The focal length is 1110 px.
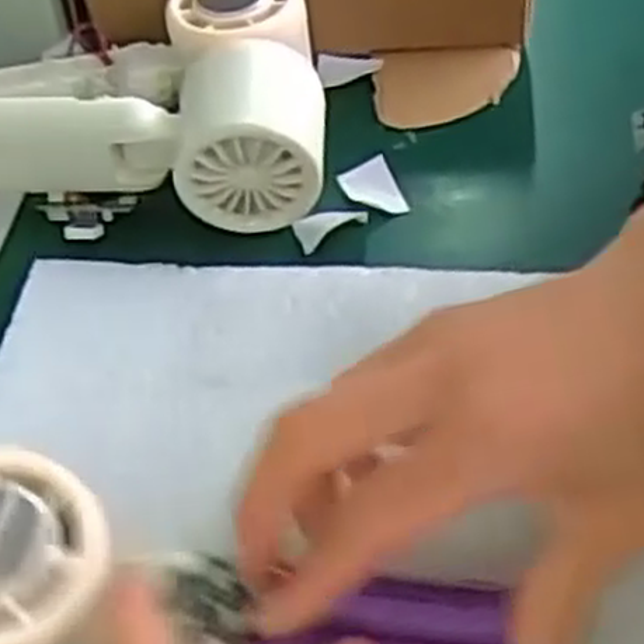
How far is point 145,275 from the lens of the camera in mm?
402

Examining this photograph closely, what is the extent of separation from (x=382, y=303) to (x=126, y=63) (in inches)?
6.32

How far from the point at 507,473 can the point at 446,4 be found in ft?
0.899

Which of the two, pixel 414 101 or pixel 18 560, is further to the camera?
pixel 414 101

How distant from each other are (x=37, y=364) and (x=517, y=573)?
0.171 m

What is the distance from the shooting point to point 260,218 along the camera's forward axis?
42.4 cm

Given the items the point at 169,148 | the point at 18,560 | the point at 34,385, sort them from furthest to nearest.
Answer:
the point at 169,148 → the point at 34,385 → the point at 18,560

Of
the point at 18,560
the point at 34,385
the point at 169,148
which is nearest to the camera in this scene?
the point at 18,560

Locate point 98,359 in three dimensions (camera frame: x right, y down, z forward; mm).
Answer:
(-74, 12, 376)

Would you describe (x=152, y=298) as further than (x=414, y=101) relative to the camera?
No

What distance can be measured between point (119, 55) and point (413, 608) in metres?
0.278

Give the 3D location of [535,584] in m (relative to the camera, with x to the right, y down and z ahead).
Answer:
(0.055, 0.066, 0.290)

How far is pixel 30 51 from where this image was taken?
19.82 inches

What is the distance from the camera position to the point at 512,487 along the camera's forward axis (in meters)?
0.265

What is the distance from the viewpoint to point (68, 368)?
373 mm

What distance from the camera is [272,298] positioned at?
391mm

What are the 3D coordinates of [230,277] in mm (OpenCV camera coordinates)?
(-32, -16, 398)

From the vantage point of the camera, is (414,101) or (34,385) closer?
(34,385)

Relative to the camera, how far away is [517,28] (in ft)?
1.592

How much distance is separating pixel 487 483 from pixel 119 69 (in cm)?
26.8

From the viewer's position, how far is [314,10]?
1.541ft

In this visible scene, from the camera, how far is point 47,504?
0.281m

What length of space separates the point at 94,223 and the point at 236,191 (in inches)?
2.31
